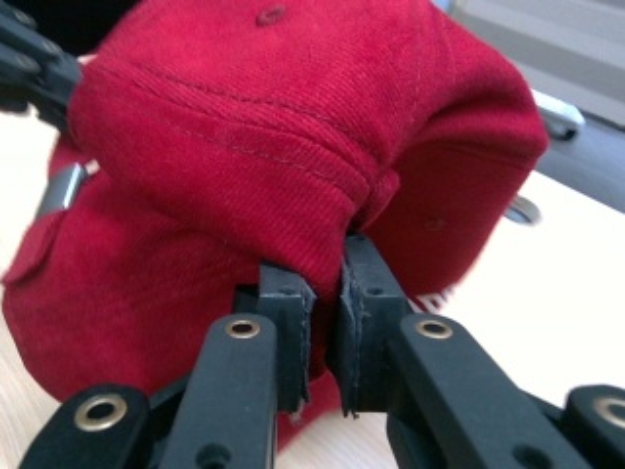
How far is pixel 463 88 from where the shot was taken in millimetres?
106

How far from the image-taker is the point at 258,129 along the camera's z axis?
8.3 cm

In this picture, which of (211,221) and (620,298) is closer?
(211,221)

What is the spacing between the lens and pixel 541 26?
1.236 metres

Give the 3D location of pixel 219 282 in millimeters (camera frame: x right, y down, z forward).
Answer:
(-23, 12, 102)

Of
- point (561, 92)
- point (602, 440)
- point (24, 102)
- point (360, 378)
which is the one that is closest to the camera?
point (602, 440)

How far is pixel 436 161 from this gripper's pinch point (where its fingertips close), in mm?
58

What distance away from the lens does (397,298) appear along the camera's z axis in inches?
3.14

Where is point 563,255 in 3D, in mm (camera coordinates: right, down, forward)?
(236, 20, 423)

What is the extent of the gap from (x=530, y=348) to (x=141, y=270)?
0.324 metres

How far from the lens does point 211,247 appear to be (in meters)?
0.099

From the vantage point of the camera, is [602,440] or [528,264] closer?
[602,440]

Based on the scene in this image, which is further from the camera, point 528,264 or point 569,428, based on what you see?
point 528,264

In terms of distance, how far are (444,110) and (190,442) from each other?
9.8 centimetres

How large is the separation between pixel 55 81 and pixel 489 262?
365mm

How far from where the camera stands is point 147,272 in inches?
4.27

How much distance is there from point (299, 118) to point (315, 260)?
28 mm

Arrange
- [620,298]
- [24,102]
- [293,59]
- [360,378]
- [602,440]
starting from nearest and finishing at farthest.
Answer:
[602,440] → [360,378] → [293,59] → [24,102] → [620,298]

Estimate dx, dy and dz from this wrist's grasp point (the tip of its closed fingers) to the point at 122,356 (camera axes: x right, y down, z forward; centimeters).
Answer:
(-5.3, 2.9, 0.5)

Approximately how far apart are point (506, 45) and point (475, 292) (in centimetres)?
120.0

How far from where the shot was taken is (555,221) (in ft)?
1.504

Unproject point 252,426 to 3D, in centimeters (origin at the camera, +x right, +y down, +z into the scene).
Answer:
(-0.7, 2.3, 5.0)

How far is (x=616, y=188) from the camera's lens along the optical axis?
61.55 inches

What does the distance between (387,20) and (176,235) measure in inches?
2.71

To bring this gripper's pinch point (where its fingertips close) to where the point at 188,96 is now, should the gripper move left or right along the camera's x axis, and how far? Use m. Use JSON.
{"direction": "left", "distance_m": 0.025}

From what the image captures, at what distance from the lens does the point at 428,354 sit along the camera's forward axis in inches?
2.55

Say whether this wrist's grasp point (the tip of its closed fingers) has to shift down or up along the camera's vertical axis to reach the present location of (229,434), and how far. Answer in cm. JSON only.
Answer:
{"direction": "down", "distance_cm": 1.7}
